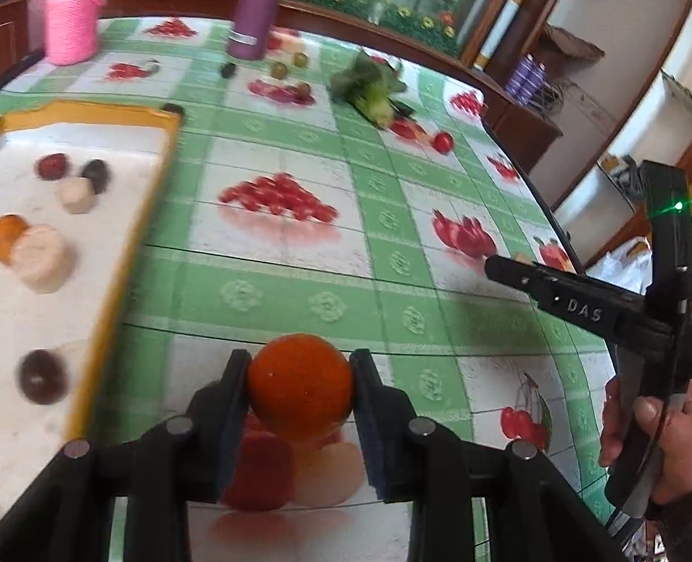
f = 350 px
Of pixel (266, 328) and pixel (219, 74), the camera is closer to pixel (266, 328).
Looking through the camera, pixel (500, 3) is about 986 mm away.
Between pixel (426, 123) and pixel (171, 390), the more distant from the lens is pixel (426, 123).
